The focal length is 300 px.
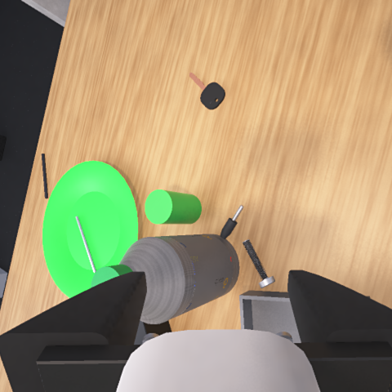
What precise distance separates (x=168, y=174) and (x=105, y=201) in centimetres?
10.4

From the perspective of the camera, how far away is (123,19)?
0.42 m

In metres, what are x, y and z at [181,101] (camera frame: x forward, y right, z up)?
(0.354, -0.016, 0.111)

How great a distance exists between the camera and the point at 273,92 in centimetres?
29.3

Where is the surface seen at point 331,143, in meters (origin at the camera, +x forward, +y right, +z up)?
(0.259, 0.122, 0.047)

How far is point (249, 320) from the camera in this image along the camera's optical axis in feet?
0.90

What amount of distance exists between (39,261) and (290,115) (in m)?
0.42

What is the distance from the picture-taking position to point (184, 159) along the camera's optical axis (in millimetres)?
345

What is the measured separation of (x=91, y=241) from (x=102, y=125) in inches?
6.25

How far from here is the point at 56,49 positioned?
1.70m

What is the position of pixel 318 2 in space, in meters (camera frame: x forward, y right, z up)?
(0.276, 0.116, 0.184)

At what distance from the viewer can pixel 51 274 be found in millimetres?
432

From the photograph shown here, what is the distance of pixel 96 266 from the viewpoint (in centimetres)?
40.1

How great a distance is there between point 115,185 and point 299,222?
0.753ft

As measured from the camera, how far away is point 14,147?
1842mm

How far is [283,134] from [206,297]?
6.54 inches

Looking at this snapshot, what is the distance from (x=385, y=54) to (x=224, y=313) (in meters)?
0.28

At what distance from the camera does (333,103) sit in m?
0.26
